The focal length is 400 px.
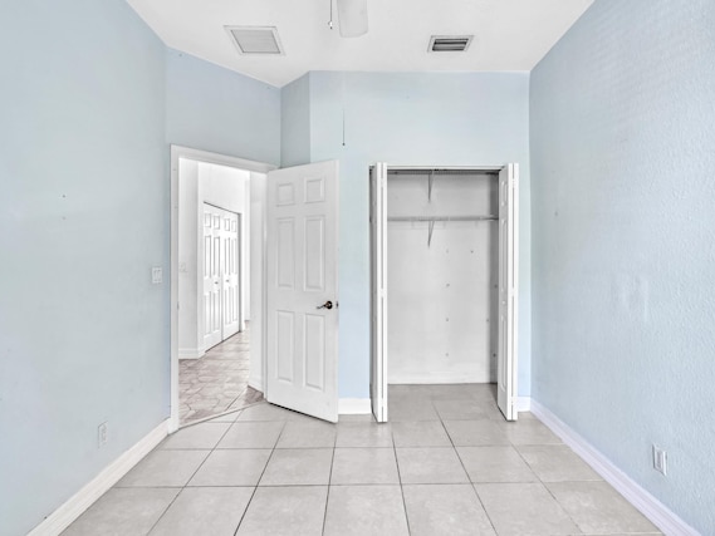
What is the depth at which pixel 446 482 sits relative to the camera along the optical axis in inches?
90.2

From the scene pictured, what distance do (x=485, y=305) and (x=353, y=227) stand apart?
169cm

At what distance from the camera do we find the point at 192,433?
302 cm

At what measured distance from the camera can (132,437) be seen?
8.45 feet

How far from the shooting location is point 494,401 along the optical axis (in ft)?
11.8

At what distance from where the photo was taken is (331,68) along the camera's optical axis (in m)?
3.32

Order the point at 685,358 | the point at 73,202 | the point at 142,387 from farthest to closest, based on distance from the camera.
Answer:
the point at 142,387, the point at 73,202, the point at 685,358

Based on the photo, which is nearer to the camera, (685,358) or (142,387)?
(685,358)

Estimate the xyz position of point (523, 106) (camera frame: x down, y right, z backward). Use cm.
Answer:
(-137, 140, -333)

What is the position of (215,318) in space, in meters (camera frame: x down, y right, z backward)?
(0.73, -2.06, -5.88)

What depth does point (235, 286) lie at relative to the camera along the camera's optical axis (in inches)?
265

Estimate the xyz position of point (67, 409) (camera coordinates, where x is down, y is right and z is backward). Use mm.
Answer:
(705, -1438, -2027)

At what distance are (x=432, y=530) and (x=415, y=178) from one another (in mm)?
3009

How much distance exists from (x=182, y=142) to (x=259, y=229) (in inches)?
40.8

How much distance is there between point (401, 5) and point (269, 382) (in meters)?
3.06

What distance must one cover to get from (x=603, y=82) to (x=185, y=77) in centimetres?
289

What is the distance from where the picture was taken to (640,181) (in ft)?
6.57

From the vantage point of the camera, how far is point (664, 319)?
6.06ft

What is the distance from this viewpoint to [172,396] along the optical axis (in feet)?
9.89

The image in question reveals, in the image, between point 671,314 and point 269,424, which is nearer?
point 671,314

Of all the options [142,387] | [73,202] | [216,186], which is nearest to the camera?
[73,202]

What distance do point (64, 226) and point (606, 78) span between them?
120 inches
